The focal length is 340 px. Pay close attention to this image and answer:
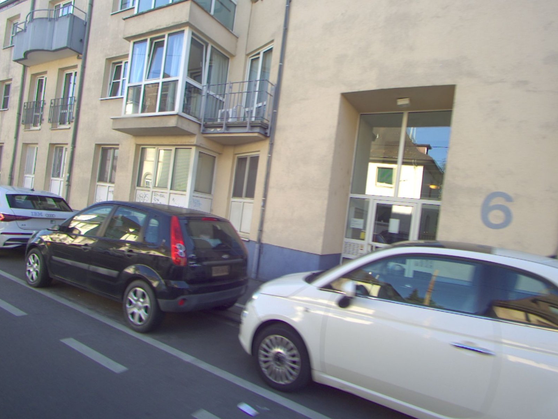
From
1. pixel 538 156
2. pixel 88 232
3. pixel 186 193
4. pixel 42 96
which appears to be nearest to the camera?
pixel 88 232

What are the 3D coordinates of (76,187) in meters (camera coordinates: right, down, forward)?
(-6.86, -0.71, 11.65)

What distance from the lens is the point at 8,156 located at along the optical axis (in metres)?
14.5

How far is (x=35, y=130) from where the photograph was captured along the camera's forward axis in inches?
544

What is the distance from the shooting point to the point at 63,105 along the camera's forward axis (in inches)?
516

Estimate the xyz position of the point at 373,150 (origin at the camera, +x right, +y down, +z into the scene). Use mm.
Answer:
(2618, -1564, 9614)

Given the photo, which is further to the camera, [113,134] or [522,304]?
[113,134]

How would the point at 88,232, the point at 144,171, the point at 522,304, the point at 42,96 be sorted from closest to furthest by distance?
the point at 522,304 < the point at 88,232 < the point at 144,171 < the point at 42,96

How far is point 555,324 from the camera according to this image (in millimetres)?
3102

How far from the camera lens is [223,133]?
8538mm

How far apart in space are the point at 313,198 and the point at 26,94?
13585 mm

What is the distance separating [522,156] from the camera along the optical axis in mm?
5637

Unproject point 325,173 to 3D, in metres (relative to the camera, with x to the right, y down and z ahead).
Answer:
(0.97, -0.73, 7.20)

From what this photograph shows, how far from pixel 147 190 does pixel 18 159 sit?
7975 millimetres

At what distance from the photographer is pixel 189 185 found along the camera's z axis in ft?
30.1

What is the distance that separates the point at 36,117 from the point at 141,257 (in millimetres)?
12737

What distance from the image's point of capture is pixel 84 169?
37.8 ft

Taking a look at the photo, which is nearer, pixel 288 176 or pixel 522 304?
pixel 522 304

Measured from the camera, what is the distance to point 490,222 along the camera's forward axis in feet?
18.8

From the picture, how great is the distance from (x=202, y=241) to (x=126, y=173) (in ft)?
23.0

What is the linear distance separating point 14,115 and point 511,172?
1766 cm

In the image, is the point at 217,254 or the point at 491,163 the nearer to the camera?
the point at 217,254

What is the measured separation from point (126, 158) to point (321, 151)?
6298 mm
